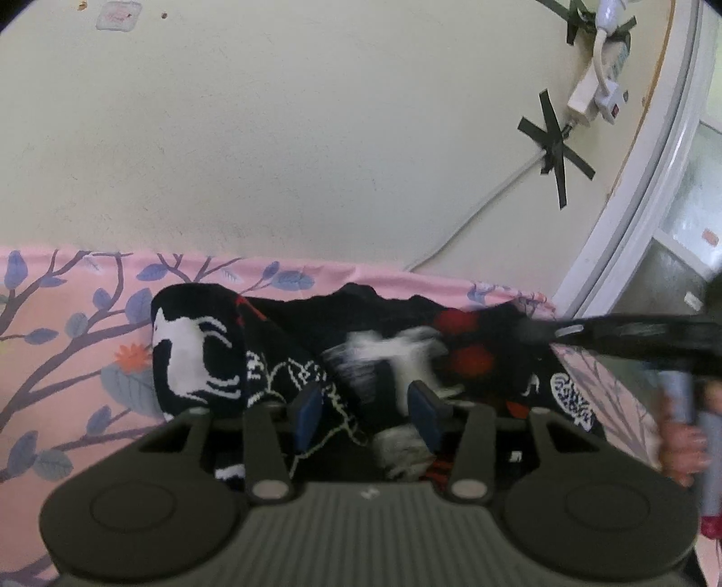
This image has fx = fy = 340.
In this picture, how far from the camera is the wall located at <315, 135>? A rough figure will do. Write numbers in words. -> Ten inches.
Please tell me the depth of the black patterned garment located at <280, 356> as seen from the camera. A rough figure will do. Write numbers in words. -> Seven inches.
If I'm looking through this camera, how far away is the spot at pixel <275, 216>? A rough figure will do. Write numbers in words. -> Twelve inches.
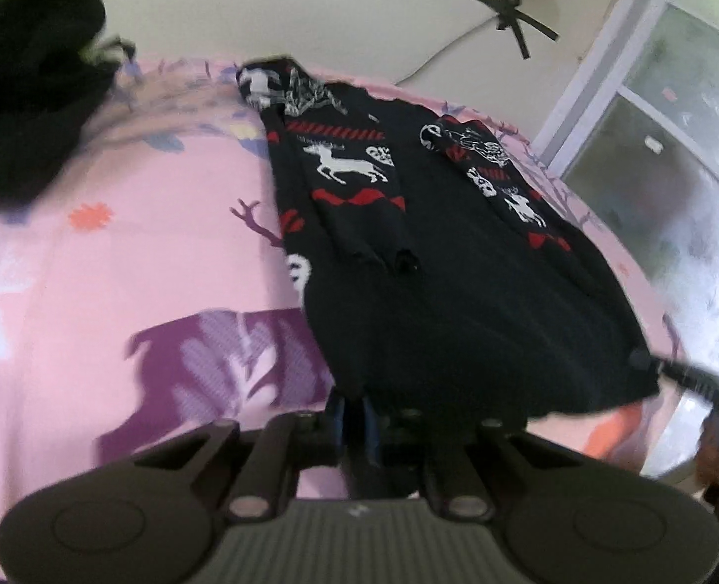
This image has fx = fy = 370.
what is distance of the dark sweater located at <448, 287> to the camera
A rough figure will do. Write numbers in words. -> Ten inches.
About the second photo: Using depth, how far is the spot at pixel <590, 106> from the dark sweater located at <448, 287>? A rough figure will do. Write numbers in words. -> Twenty-seven inches.
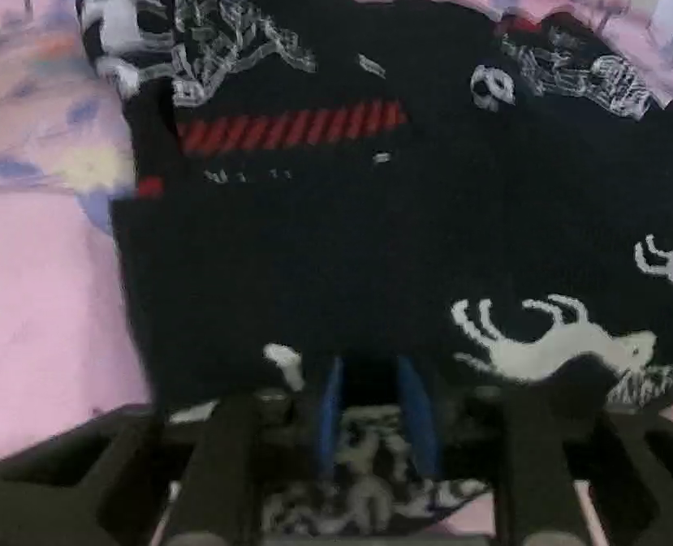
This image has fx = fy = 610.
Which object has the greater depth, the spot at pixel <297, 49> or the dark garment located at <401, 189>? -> The spot at pixel <297, 49>.
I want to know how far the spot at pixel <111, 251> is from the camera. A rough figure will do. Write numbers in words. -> Eight inches.
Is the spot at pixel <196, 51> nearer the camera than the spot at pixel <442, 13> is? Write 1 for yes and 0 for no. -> 1
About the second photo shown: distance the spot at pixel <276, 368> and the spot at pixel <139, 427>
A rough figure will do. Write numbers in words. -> Three inches.
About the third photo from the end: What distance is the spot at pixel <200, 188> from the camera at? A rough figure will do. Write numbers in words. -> Ten inches.
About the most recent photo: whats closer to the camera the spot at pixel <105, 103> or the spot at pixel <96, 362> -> The spot at pixel <96, 362>.
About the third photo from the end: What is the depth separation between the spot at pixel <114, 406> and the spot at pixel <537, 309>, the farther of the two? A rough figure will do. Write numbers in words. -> Fifteen inches.
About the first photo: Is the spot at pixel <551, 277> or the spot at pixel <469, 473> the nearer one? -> The spot at pixel <469, 473>.
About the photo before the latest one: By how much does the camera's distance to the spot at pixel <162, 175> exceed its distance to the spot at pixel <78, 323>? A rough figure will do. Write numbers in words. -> Four inches.
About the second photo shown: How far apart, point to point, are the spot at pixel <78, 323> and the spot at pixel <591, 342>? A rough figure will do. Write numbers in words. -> Fourteen inches.
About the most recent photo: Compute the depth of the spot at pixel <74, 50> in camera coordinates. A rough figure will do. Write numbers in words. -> Thirteen inches.
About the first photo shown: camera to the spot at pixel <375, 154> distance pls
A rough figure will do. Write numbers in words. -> Twelve inches.
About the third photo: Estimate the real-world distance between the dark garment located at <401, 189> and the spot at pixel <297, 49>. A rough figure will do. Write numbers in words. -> Five inches.
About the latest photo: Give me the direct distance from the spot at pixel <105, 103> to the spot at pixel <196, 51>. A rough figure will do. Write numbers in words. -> Two inches.
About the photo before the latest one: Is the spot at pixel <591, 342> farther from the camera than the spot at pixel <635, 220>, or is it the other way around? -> The spot at pixel <635, 220>.
